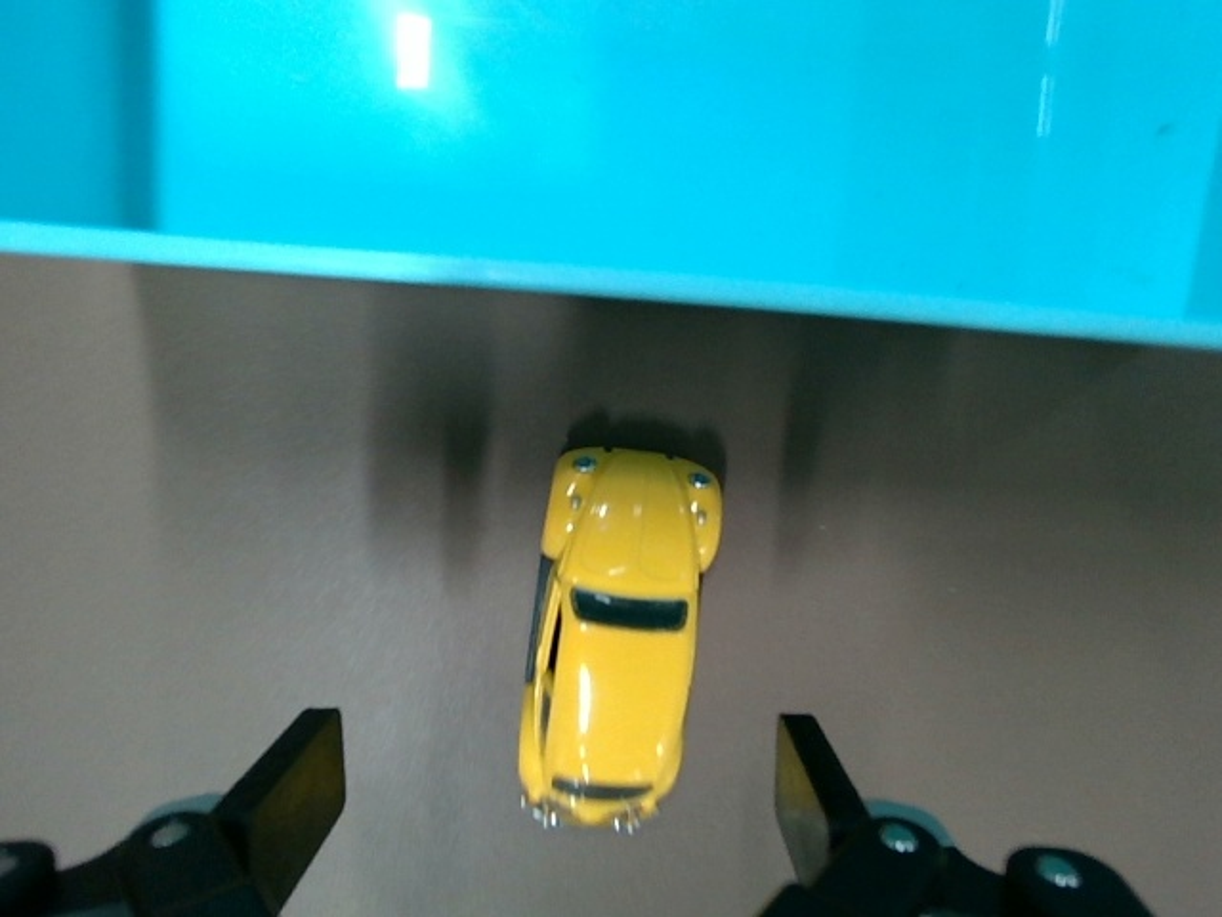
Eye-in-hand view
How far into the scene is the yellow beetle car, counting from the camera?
16.8 cm
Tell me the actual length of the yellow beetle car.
9.2 cm
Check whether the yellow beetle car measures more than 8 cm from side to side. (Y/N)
N
